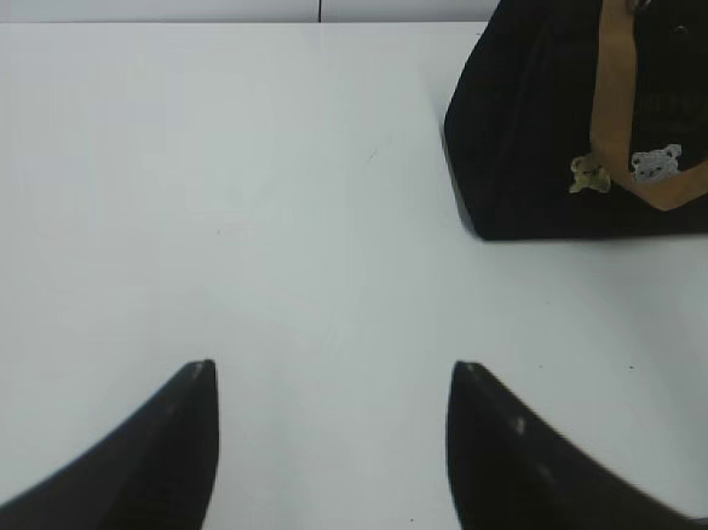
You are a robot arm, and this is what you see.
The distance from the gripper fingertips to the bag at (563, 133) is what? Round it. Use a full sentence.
The distance from the fingertips to the bag at (563, 133) is 33 cm.
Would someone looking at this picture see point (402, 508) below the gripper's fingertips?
Yes.
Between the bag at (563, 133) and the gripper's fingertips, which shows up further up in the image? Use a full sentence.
The bag at (563, 133) is further up in the image.
